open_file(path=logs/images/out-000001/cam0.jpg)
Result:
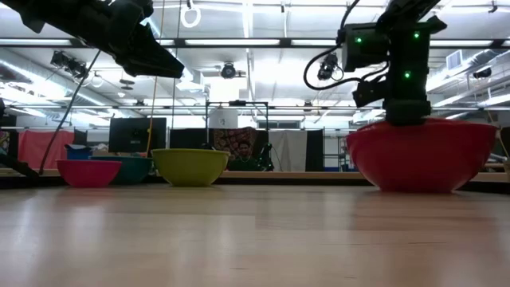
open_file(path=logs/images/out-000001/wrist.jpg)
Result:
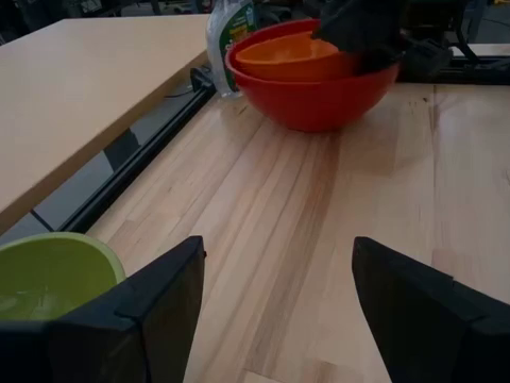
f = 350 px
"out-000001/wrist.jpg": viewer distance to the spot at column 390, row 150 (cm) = 45.7
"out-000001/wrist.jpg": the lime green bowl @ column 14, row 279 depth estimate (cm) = 30.6
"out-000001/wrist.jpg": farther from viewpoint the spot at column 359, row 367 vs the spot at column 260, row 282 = spot at column 260, row 282
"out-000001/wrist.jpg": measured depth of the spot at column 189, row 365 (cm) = 28.3
